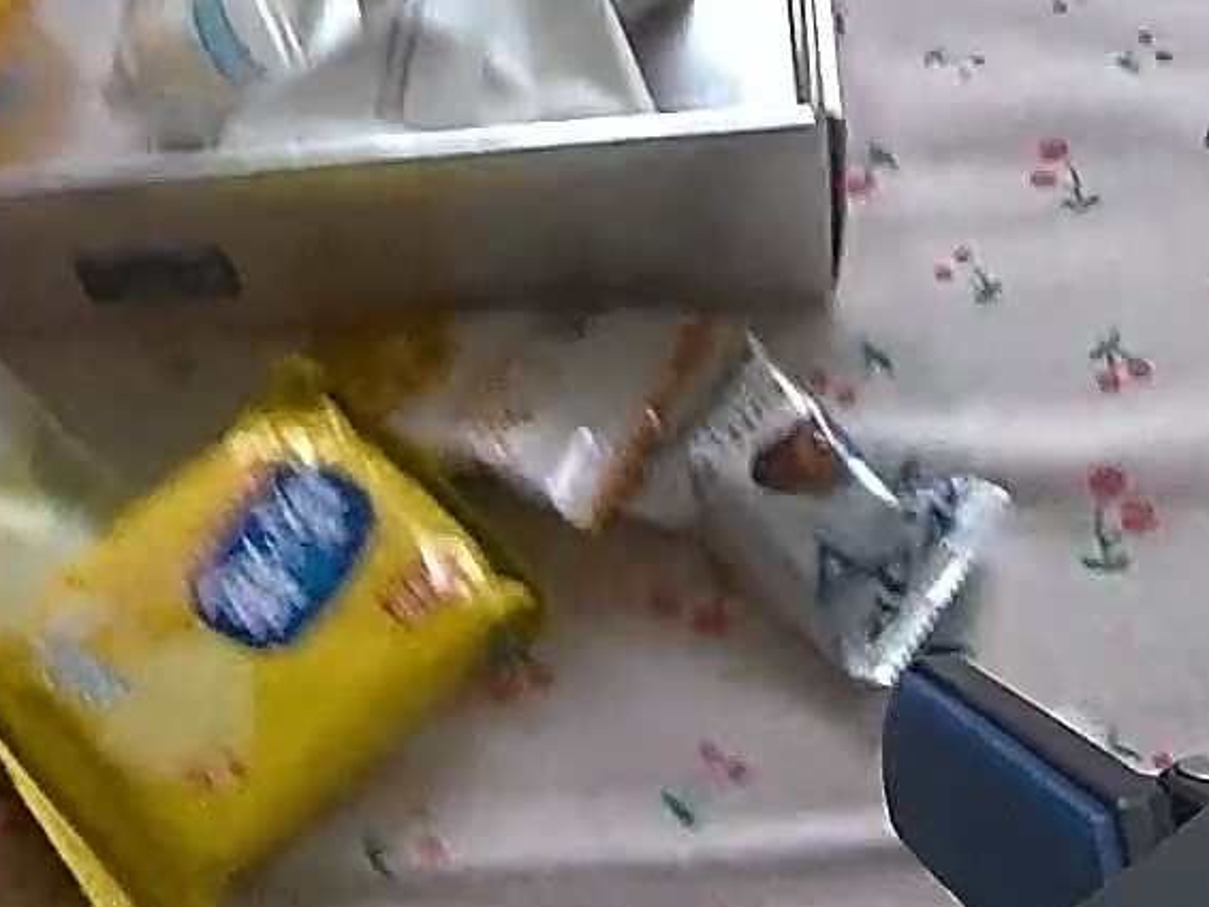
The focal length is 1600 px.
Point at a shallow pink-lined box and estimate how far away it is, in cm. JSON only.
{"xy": [496, 212], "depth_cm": 27.3}
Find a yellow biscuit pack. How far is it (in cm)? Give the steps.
Position in the image: (240, 617)
Opposite edges: (40, 817), (445, 499)
Apparent size = √((445 - 40)² + (817 - 499)²) = 515 px
Physical size ≈ 8.0 cm
Distance = focal length · physical size / apparent size = 1600 · 8.0 / 515 = 24.9 cm
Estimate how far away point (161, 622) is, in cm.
23.3
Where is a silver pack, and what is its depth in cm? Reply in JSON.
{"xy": [838, 511], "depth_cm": 23.8}
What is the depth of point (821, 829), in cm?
22.1
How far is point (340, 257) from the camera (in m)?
0.287
